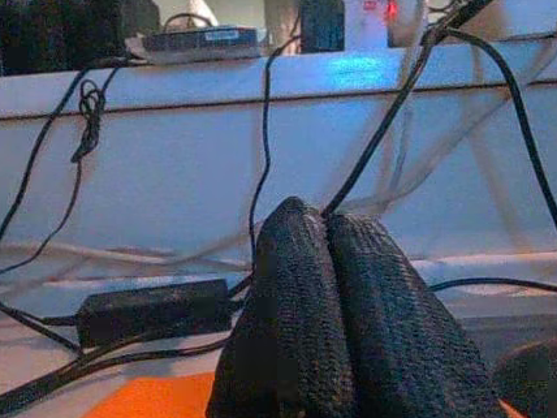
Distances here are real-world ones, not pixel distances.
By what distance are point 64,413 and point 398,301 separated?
0.331m

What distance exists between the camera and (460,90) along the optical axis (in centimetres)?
45.5

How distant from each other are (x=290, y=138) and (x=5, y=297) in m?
0.300

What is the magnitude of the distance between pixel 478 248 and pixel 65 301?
0.383 meters

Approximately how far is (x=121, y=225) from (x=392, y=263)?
0.442 metres

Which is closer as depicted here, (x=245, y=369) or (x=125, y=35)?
(x=245, y=369)

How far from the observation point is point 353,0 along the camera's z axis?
0.501 metres

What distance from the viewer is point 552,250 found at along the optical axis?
0.489 meters

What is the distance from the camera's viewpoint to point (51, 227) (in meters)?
0.489

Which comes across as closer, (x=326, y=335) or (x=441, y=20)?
(x=326, y=335)

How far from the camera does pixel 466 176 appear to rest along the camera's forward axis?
0.477 m

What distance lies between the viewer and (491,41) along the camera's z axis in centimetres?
43.5

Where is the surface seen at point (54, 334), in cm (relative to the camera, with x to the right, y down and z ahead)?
(-18.7, 10.4, 44.3)

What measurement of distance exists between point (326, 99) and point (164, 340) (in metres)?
0.245

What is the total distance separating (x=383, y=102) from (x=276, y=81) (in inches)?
3.76

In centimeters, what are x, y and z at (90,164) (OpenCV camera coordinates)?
(-17.0, -4.0, 47.8)

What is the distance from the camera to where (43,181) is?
0.482 metres

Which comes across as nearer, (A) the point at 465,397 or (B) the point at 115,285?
(A) the point at 465,397

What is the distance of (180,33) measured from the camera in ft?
1.355

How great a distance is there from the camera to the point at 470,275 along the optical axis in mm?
482

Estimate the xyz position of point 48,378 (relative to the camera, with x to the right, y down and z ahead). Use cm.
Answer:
(-15.4, 11.4, 35.7)
